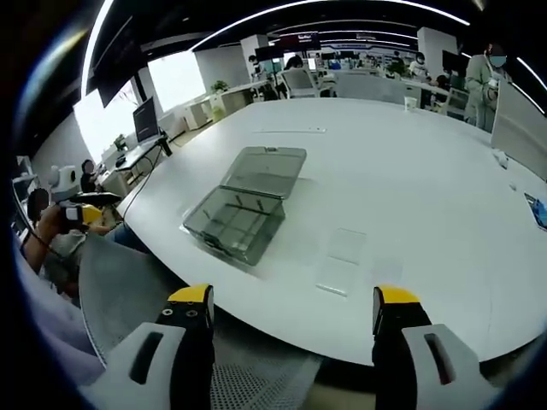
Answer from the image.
**Question:** Distance of pixel (139, 233) relative to the guide fixture near (237, 216)? Reply in plain English.
**Answer:** The guide fixture near (237, 216) and pixel (139, 233) sit about 32.4 cm from each other.

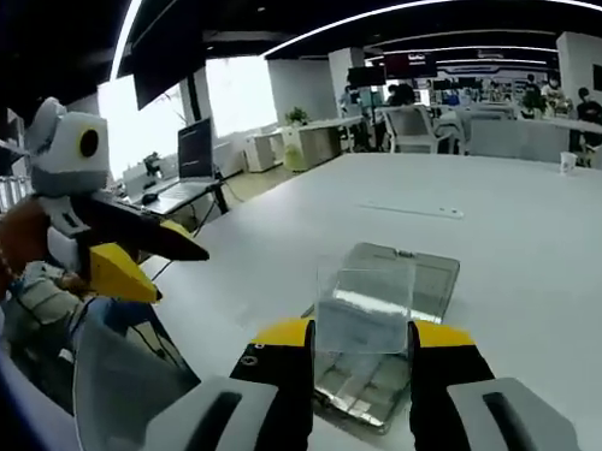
**Question:** Distance of pixel (515, 257) relative to pixel (554, 128)? Reply in plain English.
**Answer:** Pixel (554, 128) and pixel (515, 257) sit about 89.7 cm from each other.

